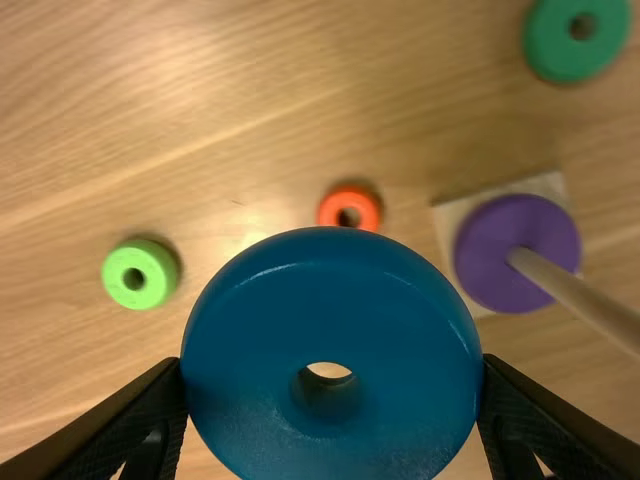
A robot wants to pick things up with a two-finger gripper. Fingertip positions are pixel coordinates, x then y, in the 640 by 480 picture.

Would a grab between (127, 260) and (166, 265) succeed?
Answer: No

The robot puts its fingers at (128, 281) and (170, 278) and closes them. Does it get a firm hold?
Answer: No

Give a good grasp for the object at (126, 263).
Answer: [[117, 231], [176, 308]]

